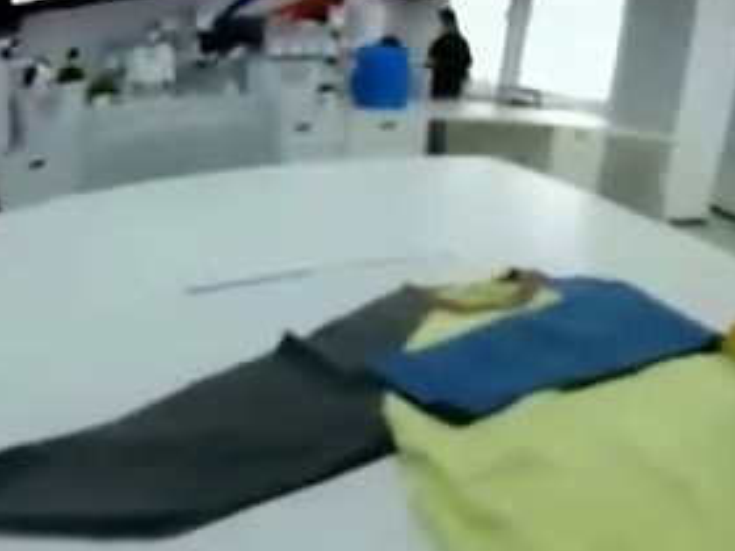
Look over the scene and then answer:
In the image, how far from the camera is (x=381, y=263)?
0.584m

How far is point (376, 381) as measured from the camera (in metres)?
0.356

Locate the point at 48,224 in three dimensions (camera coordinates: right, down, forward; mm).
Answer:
(-527, -108, 804)

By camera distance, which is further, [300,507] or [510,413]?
[510,413]

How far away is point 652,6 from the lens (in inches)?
149.01

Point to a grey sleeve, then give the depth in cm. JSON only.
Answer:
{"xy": [166, 455], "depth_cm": 29.4}

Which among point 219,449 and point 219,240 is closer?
point 219,449

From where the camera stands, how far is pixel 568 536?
0.229 meters

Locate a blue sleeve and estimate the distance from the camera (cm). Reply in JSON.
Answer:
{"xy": [534, 350], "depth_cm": 39.4}

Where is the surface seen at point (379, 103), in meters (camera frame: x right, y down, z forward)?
(0.024, -0.863, 2.724)

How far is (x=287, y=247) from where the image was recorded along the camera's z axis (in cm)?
62.8

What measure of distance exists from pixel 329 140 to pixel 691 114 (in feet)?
9.682

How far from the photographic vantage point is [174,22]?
19.108ft

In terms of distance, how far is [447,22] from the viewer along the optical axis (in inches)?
185.81

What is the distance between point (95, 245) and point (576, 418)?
0.622 metres

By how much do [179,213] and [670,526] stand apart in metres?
0.743

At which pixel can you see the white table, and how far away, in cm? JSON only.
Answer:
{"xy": [45, 300], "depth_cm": 51.8}

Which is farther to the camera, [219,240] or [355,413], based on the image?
[219,240]

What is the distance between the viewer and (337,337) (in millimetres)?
421

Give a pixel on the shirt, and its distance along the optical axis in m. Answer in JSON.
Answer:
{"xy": [662, 499], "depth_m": 0.247}

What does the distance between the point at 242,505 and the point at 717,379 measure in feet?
1.167
